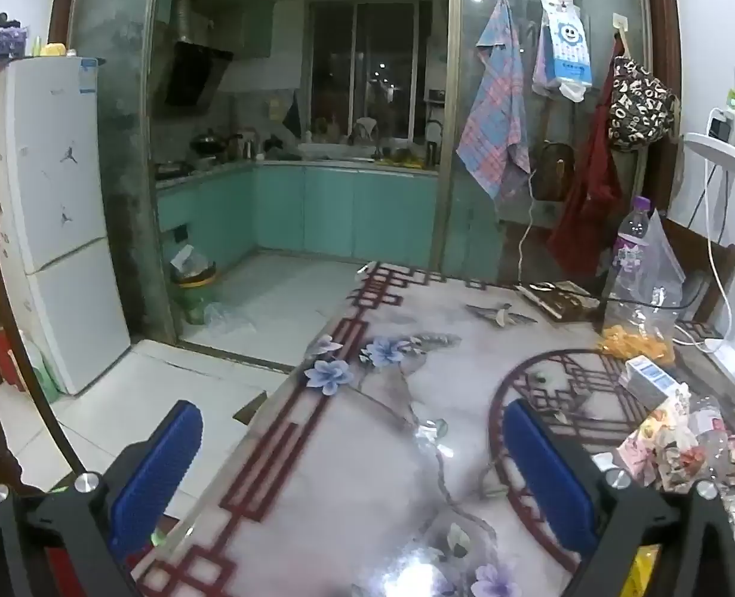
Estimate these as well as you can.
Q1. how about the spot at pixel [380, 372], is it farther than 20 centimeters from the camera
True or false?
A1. true

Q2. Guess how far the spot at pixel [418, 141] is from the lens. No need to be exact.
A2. ~288 centimeters

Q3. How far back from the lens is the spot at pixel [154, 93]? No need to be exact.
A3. ~182 centimeters

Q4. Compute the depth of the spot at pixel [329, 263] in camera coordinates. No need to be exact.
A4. ~277 centimeters

